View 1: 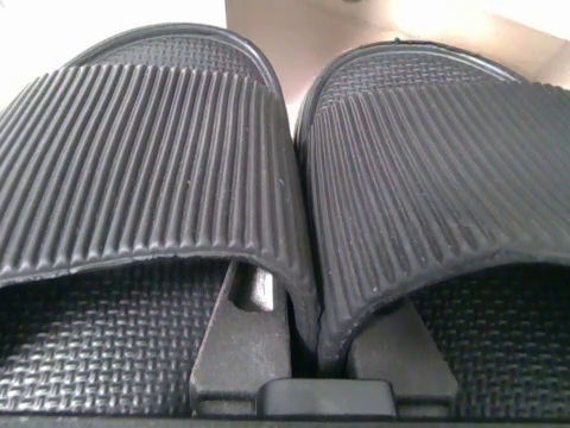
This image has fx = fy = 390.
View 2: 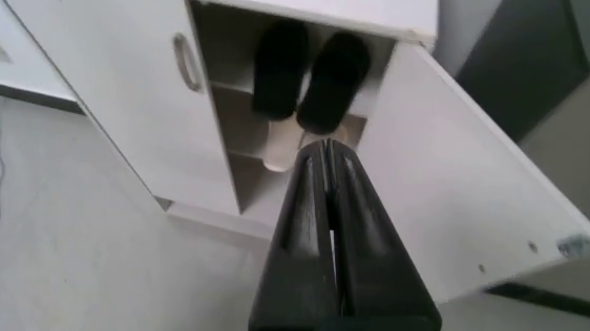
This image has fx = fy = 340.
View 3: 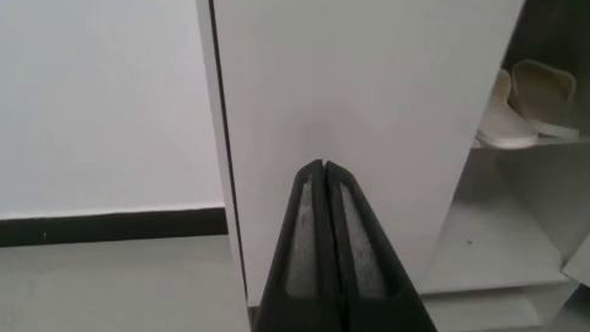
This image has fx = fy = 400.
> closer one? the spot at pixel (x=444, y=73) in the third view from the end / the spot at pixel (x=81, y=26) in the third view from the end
spot at pixel (x=444, y=73) in the third view from the end
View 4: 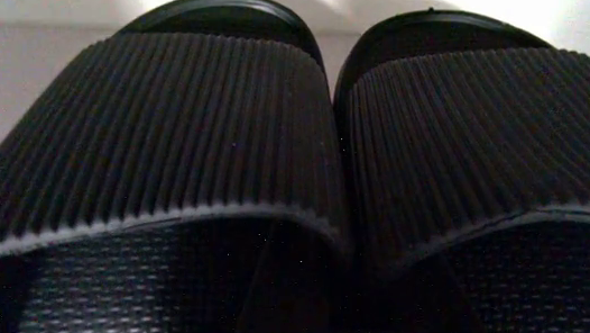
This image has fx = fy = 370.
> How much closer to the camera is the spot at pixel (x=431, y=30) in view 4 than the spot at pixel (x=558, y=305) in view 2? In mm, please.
946
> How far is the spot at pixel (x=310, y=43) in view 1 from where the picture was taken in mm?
567
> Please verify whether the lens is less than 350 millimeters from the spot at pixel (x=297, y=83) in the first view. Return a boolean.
False
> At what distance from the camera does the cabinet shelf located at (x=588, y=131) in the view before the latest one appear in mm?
575
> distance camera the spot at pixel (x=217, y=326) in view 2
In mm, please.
1068
